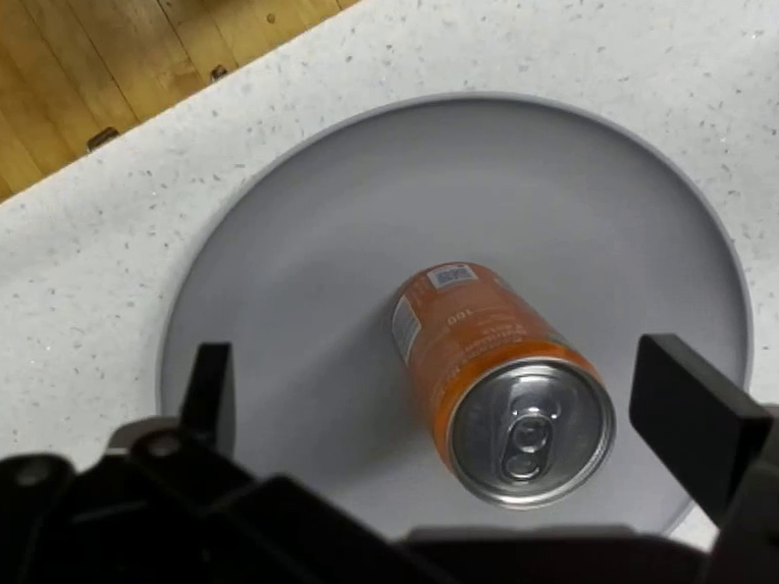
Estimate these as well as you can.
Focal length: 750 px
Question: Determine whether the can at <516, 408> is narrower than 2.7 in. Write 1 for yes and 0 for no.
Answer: 1

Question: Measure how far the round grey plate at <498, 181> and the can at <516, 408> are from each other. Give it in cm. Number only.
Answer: 12.0

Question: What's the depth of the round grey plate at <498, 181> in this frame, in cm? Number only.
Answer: 31.1

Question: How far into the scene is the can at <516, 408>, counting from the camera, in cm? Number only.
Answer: 22.3

